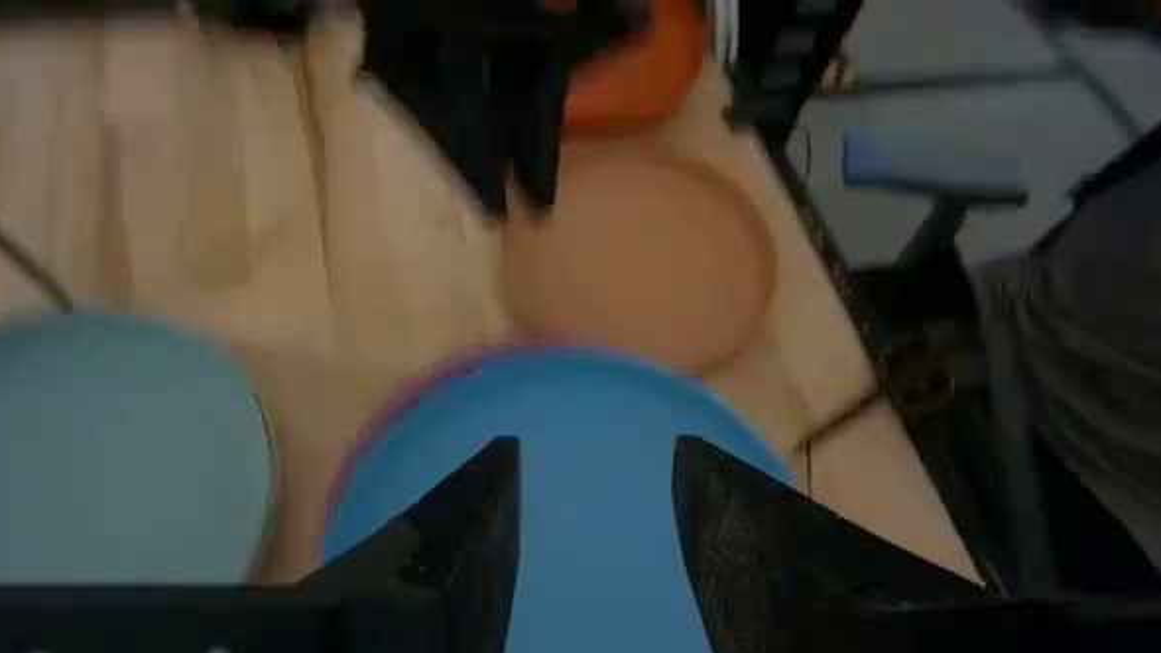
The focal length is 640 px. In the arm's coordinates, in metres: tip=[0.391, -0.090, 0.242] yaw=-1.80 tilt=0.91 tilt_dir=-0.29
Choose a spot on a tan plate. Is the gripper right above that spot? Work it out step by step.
Tan plate: pixel (644, 266)
Going straight down, the gripper lands at: (542, 634)
Offset right in the picture ≈ 0.070 m
Offset up in the picture ≈ 0.240 m
Picture right, in the arm's axes = (cos(yaw), sin(yaw)) = (cos(-1.80), sin(-1.80)) = (-0.227, -0.974)
Picture up, in the arm's axes = (-sin(yaw), cos(yaw)) = (0.974, -0.227)
Move = offset right * picture right + offset up * picture up = 0.070 * (-0.227, -0.974) + 0.240 * (0.974, -0.227) = (0.218, -0.123) m
Goal = tip + move = (0.391, -0.090) + (0.218, -0.123) = (0.609, -0.213) m
Distance to move = sqrt(0.218^2 + (-0.123)^2) = 0.250 m
Lined up (within 0.02 m)? 0.250 >= 0.02, so no
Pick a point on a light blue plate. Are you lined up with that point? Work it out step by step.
Light blue plate: pixel (609, 648)
Going straight down, the gripper lands at: (542, 634)
Offset right in the picture ≈ 0.027 m
Offset up in the picture ≈ -0.005 m
Picture right, in the arm's axes = (cos(yaw), sin(yaw)) = (cos(-1.80), sin(-1.80)) = (-0.227, -0.974)
Picture up, in the arm's axes = (-sin(yaw), cos(yaw)) = (0.974, -0.227)
Move = offset right * picture right + offset up * picture up = 0.027 * (-0.227, -0.974) + (-0.005) * (0.974, -0.227) = (-0.011, -0.025) m
Goal = tip + move = (0.391, -0.090) + (-0.011, -0.025) = (0.380, -0.115) m
Distance to move = sqrt((-0.011)^2 + (-0.025)^2) = 0.027 m
Lined up (within 0.02 m)? 0.027 >= 0.02, so no
